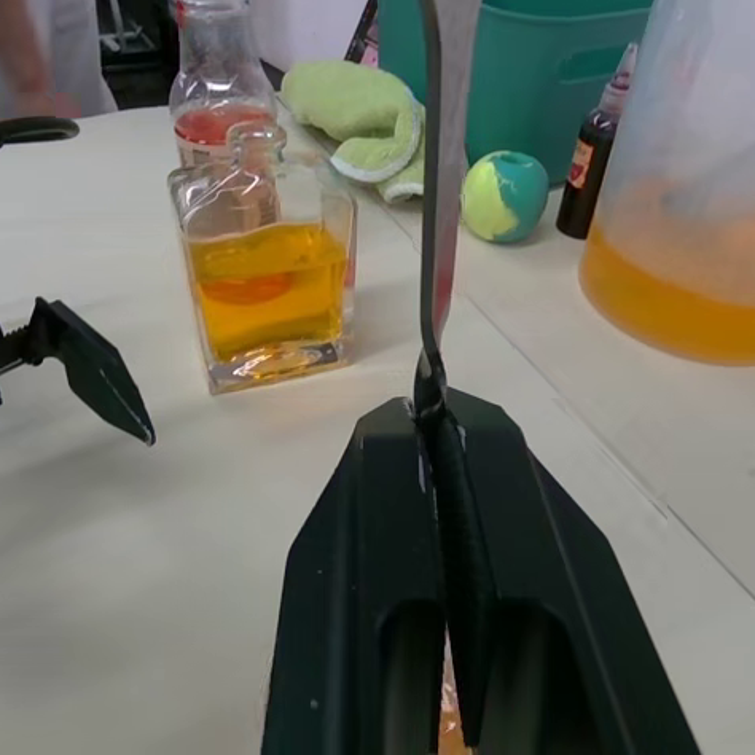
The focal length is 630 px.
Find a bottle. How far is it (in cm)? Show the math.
Location: (593, 148)
Edge pixels: (569, 234), (614, 73)
Apparent size = √((614 − 569)² + (234 − 73)²) = 167 px
Physical size ≈ 11.9 cm
Distance = focal length × physical size / apparent size = 630 × 11.9 / 167 = 44.9 cm
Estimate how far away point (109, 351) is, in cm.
22.9
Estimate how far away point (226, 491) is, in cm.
31.0
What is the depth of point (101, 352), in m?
0.227
